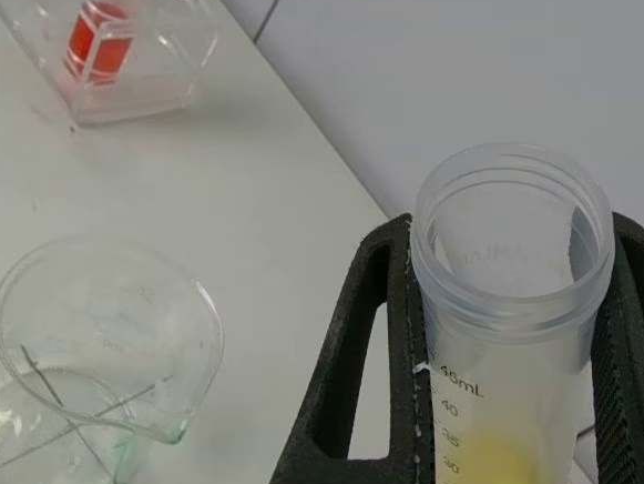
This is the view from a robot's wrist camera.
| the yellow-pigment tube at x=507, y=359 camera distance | 105 mm |
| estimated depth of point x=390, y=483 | 79 mm |
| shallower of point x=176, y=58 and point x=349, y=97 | Point x=176, y=58 |
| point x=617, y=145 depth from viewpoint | 414 mm |
